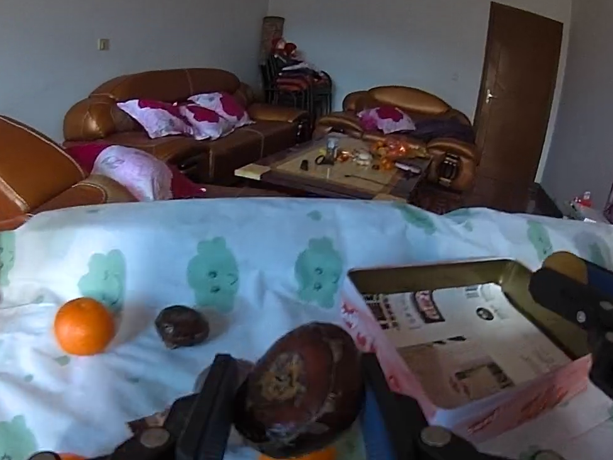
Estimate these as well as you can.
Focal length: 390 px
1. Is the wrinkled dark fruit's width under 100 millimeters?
yes
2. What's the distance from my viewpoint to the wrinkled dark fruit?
98 millimeters
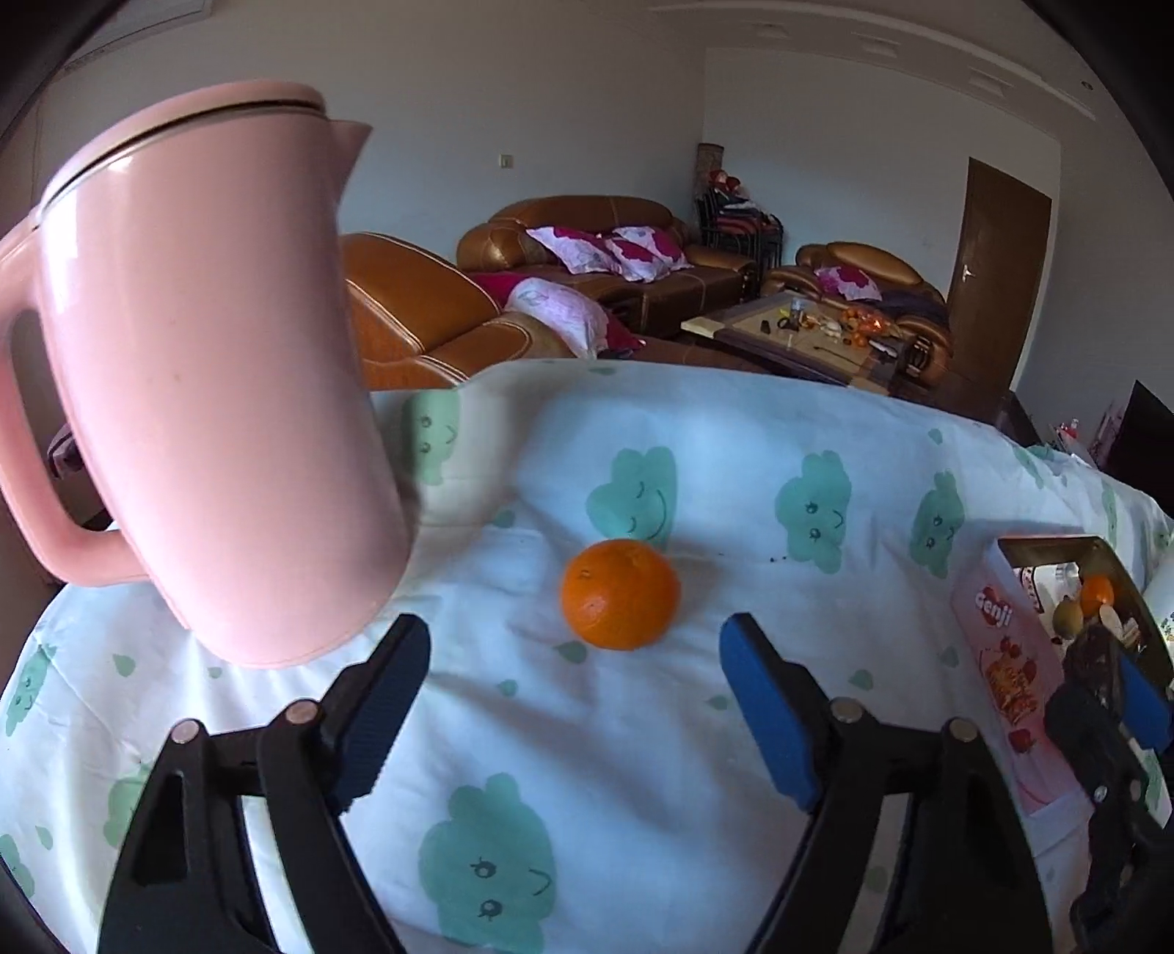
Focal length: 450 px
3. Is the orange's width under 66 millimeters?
yes
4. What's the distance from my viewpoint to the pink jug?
95 millimeters
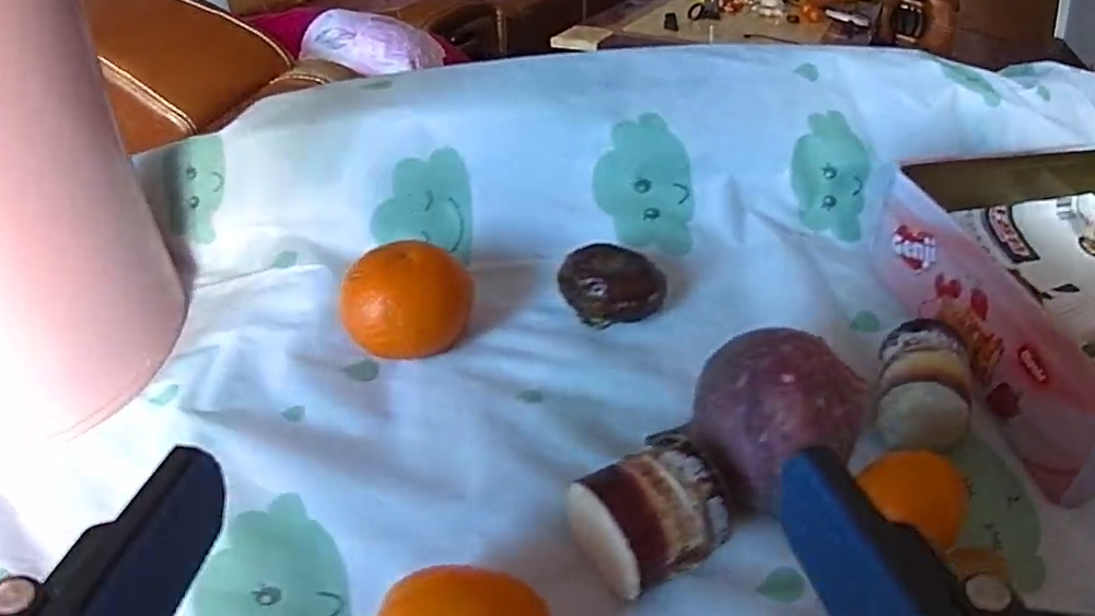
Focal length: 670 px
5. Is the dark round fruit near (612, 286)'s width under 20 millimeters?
no
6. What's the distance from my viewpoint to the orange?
227 millimeters
